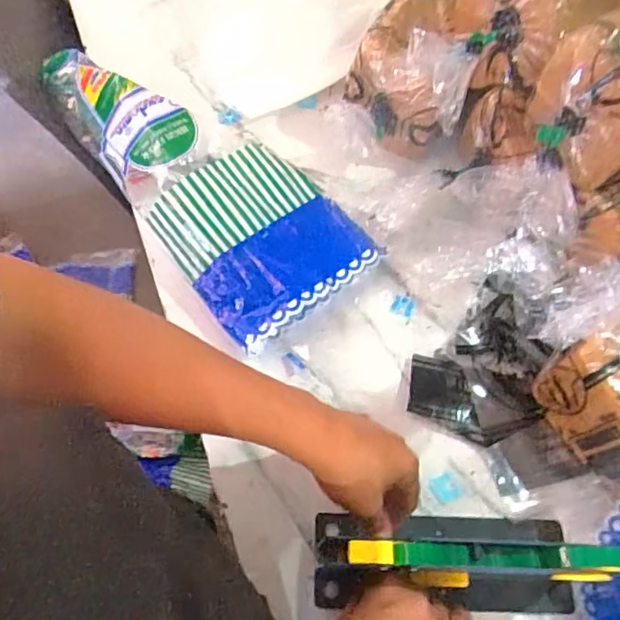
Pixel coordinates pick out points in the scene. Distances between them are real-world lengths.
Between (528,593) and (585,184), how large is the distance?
361 millimetres

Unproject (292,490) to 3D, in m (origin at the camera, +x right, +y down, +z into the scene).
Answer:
(-0.016, 0.162, 0.503)

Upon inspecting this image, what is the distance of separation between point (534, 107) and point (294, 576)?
47.9cm

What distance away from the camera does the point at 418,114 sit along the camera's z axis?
22.45 inches

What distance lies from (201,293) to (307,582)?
10.96 inches

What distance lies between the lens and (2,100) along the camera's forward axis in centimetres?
161.4

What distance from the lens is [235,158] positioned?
0.577m

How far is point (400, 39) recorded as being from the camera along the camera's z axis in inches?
23.26

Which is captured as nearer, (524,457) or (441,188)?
(524,457)

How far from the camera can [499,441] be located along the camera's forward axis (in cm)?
52.4

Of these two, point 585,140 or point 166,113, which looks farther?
point 166,113

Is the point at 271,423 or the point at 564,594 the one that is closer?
the point at 271,423

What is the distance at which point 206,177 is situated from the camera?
0.568 m

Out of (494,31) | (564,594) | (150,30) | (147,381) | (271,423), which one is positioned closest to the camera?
(147,381)

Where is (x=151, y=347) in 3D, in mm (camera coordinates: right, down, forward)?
(-96, 23, 338)

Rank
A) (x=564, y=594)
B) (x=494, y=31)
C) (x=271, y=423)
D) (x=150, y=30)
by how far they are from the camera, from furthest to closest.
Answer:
(x=150, y=30) → (x=494, y=31) → (x=564, y=594) → (x=271, y=423)

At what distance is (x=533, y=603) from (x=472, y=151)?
425mm

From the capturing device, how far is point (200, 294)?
0.552 metres

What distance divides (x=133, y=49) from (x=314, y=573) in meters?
0.705

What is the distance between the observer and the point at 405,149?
616 millimetres

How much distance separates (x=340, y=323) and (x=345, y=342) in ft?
0.075

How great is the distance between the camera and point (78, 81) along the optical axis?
23.96 inches

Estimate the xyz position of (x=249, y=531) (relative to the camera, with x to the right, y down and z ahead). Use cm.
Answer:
(-5.3, 19.3, 48.8)
